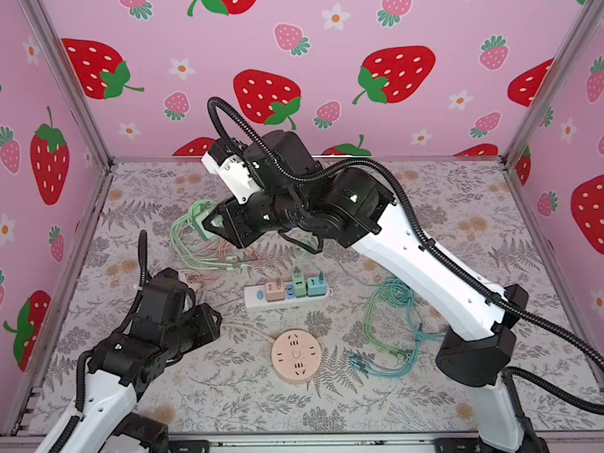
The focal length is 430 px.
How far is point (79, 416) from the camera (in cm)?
49.1
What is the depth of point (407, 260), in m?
0.474
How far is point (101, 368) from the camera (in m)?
0.544
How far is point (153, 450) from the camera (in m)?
0.659
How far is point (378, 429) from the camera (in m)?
0.795
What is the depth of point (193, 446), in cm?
76.9
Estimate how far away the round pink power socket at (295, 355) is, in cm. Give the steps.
Real size ~ 9.6 cm
Opposite edges: (295, 330), (295, 380)
Apparent size = 380 - 330 = 50 px
Distance from the camera = focal length * real size / apparent size = 430 * 9.6 / 50 = 82.6 cm
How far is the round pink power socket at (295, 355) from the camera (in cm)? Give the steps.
Real size ~ 10.1 cm
Opposite edges: (270, 355), (320, 355)
Apparent size = 320 - 270 = 50 px
Distance from the camera = focal length * real size / apparent size = 430 * 10.1 / 50 = 86.9 cm
